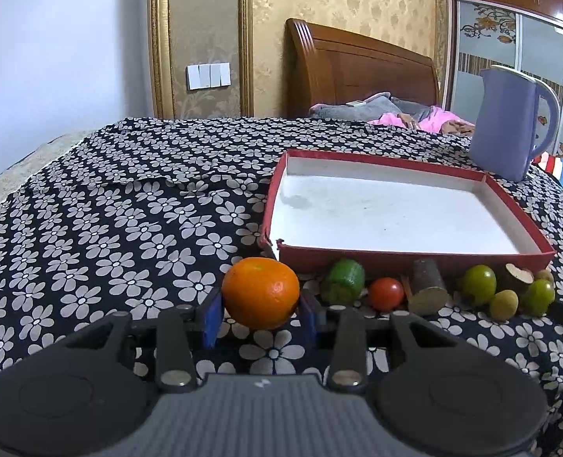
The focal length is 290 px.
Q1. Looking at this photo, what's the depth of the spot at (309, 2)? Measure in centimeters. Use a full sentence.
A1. The estimated depth of the spot at (309, 2) from the camera is 109.8 cm.

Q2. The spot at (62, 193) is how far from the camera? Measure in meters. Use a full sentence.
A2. The spot at (62, 193) lies at roughly 0.337 m from the camera.

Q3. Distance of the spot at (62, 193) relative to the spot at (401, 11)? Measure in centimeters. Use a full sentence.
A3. Measured in 3D, the distance from the spot at (401, 11) to the spot at (62, 193) is 234.8 cm.

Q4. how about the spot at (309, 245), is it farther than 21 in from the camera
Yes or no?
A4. no

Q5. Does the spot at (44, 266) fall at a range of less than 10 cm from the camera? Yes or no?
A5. no

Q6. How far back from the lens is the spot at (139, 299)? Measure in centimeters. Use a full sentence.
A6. From the lens, the spot at (139, 299) is about 19.5 cm away.

